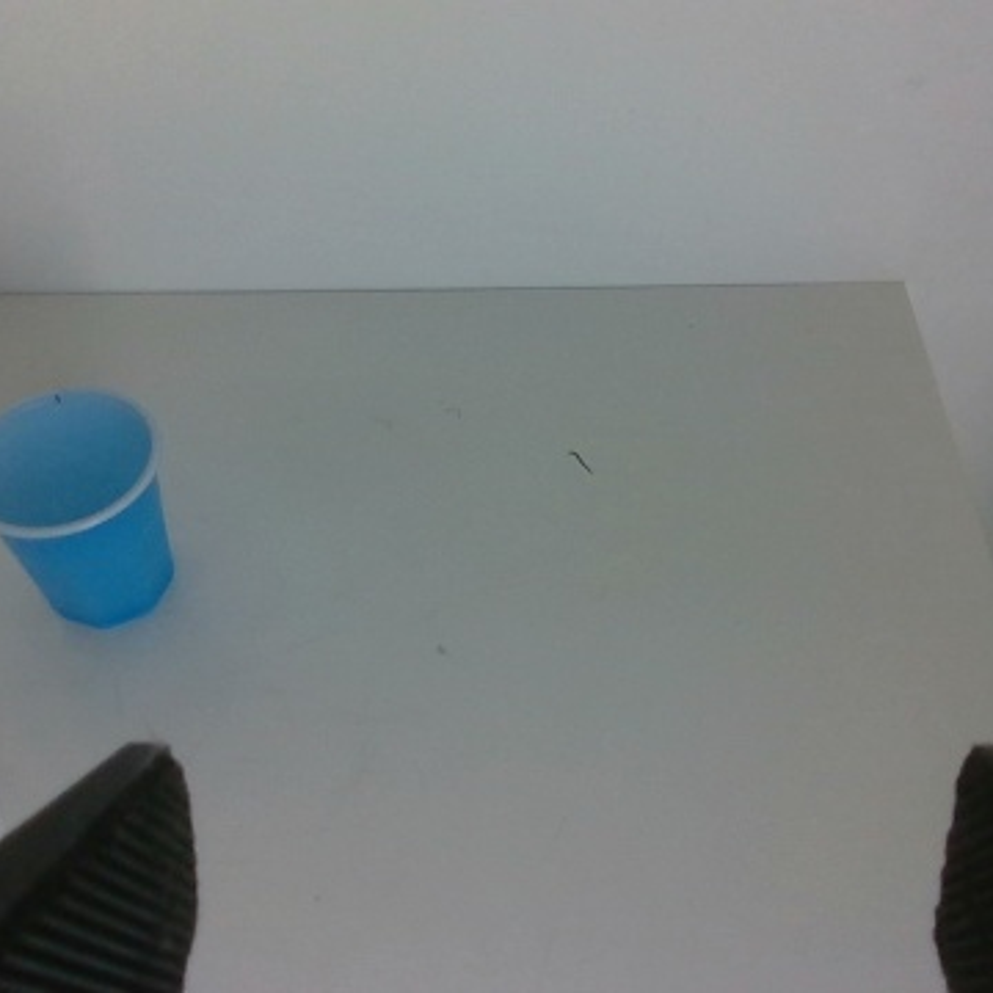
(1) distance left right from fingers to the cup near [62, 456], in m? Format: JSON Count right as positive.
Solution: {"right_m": -0.184}
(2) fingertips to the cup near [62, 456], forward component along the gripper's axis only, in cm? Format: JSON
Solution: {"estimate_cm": 36.7}
